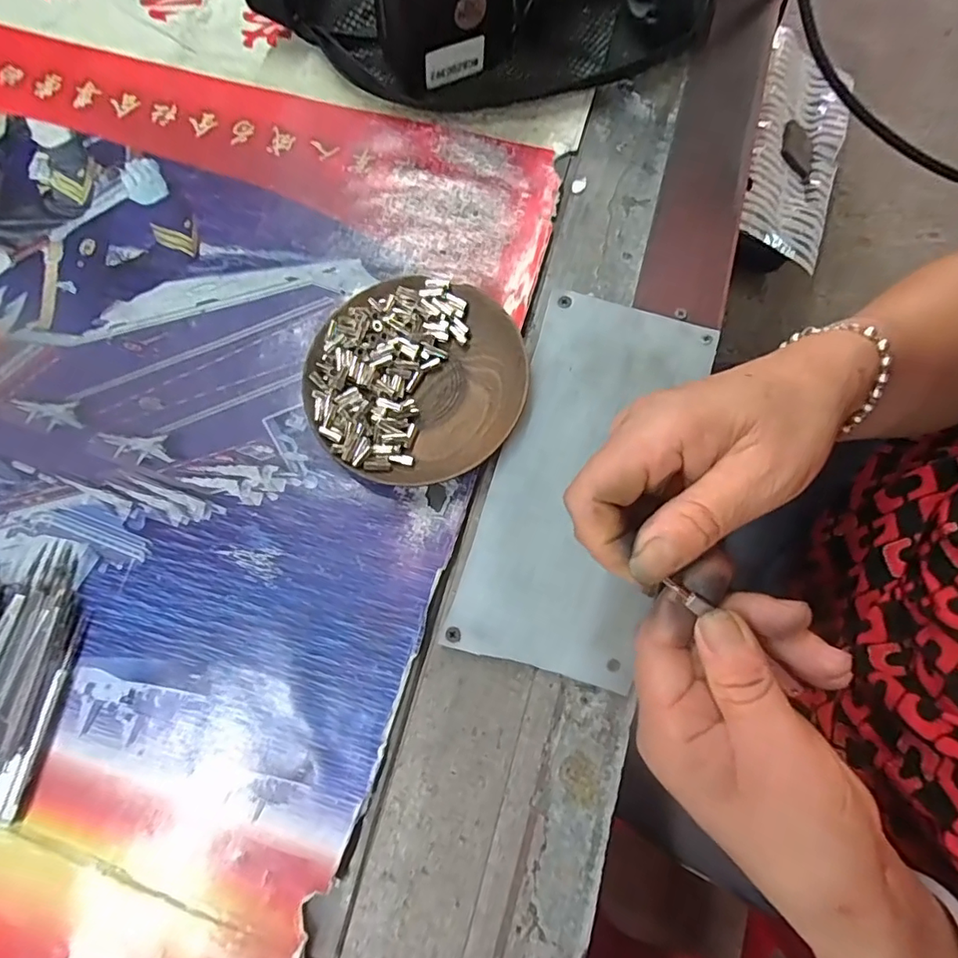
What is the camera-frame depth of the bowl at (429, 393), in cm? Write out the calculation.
Edge pixels: (303, 381), (528, 381)
Real span across the view ≈ 12.2 cm
Span in the image = 528 − 303 = 225 px
Focal length ≈ 550 px
Depth = focal length × real span ÷ span in the image = 550 × 12.2 ÷ 225 = 29.8 cm
